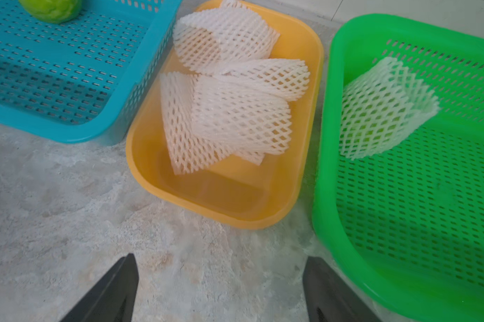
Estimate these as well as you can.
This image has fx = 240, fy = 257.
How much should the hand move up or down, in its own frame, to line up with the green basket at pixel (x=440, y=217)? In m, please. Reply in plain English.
For the arm to point straight at the green basket at pixel (x=440, y=217), its up/down shift in the gripper's frame is 0.114 m down.
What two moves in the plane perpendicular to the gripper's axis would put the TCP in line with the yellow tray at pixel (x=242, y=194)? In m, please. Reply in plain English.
The sideways and vertical offset from the gripper's axis to the yellow tray at pixel (x=242, y=194) is 0.024 m right and 0.089 m down.
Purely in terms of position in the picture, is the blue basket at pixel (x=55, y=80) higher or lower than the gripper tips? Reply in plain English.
In the picture, the blue basket at pixel (x=55, y=80) appears higher than the gripper tips.
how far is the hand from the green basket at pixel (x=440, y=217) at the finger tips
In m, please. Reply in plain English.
The straight-line distance between the gripper tips and the green basket at pixel (x=440, y=217) is 0.312 m.
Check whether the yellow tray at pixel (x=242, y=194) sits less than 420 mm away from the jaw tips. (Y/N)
Y
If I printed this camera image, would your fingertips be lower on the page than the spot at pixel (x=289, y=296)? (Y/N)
N.
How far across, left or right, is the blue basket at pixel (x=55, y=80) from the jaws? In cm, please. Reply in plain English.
Measured left/right from the fingertips, the blue basket at pixel (x=55, y=80) sits 21.9 cm left.
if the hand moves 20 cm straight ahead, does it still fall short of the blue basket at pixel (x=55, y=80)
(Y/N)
Y
